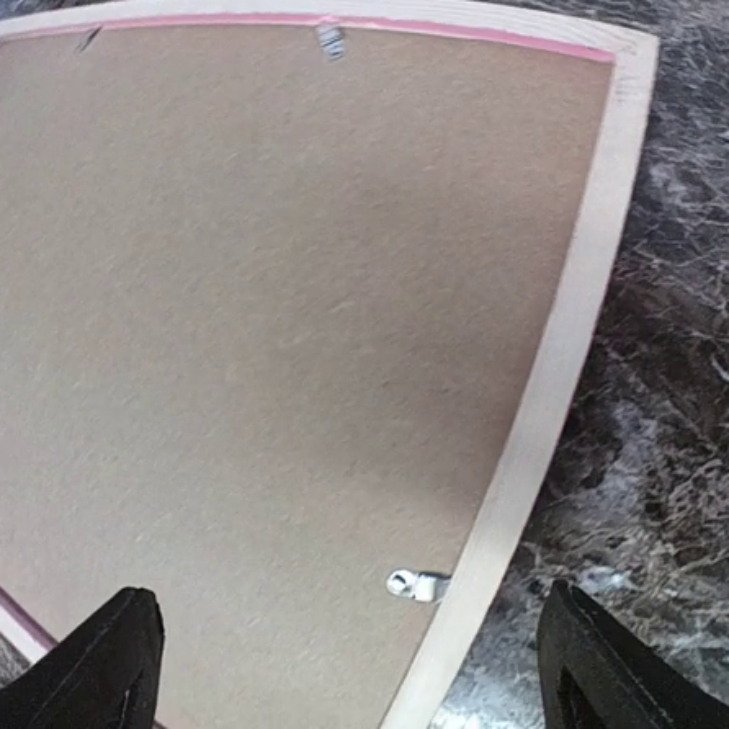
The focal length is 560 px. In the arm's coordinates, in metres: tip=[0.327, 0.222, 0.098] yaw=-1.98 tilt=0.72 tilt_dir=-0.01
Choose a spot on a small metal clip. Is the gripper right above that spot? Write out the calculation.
Small metal clip: at (415, 585)
Where the gripper would land: (432, 550)
Offset right in the picture ~ -0.006 m
Offset up in the picture ~ -0.012 m
Picture right, in the arm's axes = (cos(yaw), sin(yaw)) = (cos(-1.98), sin(-1.98)) = (-0.398, -0.917)
Picture up, in the arm's axes = (-sin(yaw), cos(yaw)) = (0.917, -0.398)
Move = offset right * picture right + offset up * picture up = -0.006 * (-0.398, -0.917) + (-0.012) * (0.917, -0.398) = (-0.009, 0.010) m
New position = tip + move = (0.327, 0.222) + (-0.009, 0.010) = (0.318, 0.232) m
Distance to move = sqrt((-0.009)**2 + 0.010**2) = 0.013 m
Lined up (within 0.02 m)? 0.013 < 0.02, so yes
